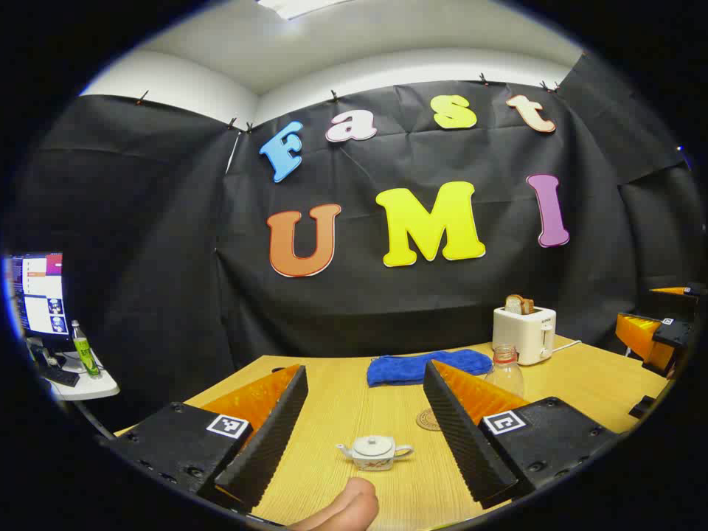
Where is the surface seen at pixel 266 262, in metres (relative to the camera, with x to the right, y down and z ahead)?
(-0.335, -0.015, 0.858)

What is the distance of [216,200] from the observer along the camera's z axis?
92.2 cm

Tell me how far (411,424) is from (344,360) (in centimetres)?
41.0

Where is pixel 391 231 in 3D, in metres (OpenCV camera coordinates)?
(0.122, -0.129, 0.760)

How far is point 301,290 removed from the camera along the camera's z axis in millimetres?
805

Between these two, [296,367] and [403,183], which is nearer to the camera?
[296,367]

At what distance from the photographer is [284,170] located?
0.93 meters

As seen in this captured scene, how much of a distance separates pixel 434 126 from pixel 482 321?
0.86m

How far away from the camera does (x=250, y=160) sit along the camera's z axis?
0.98 metres

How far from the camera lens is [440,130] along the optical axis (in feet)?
2.45

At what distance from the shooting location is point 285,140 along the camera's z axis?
960 mm

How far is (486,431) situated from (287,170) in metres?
1.08

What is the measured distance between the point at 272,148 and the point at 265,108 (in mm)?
634

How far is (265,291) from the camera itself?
2.725 ft

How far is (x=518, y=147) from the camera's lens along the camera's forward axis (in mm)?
648

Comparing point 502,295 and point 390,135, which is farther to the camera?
point 390,135

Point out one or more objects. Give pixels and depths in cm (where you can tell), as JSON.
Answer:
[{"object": "teapot", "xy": [374, 450]}, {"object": "coaster", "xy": [428, 420], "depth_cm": 34.2}, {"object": "table", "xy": [355, 398], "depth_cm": 46.9}]

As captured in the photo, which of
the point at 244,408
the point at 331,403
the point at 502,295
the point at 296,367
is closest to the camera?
the point at 244,408
